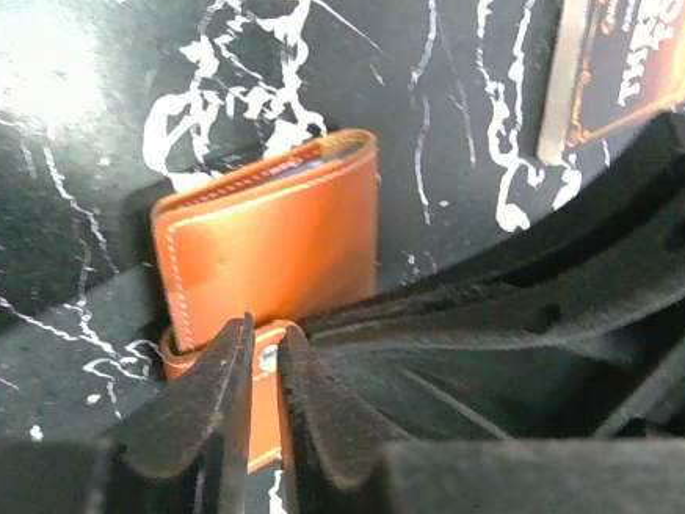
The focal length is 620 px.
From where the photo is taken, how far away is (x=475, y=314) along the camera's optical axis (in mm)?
157

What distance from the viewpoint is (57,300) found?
0.153m

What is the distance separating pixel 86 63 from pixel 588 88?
21.1 cm

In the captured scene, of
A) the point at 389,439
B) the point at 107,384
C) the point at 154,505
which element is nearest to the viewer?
the point at 154,505

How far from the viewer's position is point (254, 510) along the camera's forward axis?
254 mm

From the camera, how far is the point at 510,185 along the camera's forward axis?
0.914 ft

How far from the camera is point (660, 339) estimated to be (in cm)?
13.4

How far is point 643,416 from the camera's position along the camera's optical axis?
0.468 feet

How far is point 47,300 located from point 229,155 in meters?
0.063

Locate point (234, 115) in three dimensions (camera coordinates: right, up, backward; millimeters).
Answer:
(-30, 39, -167)

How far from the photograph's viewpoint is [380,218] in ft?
0.749

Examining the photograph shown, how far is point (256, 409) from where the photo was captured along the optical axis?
0.197 m

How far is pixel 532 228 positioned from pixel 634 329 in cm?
4.0

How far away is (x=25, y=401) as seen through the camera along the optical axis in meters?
0.159

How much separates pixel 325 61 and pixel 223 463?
0.138m

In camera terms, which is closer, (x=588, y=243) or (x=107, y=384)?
(x=588, y=243)

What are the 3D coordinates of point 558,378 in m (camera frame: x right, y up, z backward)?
(0.054, -0.030, -0.160)

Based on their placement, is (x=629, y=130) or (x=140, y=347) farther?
(x=629, y=130)

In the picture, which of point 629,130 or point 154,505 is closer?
point 154,505

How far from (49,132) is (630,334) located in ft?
0.447

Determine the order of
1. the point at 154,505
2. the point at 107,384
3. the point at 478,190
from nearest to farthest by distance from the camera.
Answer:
the point at 154,505 < the point at 107,384 < the point at 478,190

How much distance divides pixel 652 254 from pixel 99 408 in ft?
0.490

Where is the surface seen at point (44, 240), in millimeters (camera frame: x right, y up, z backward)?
(-73, 4, -144)
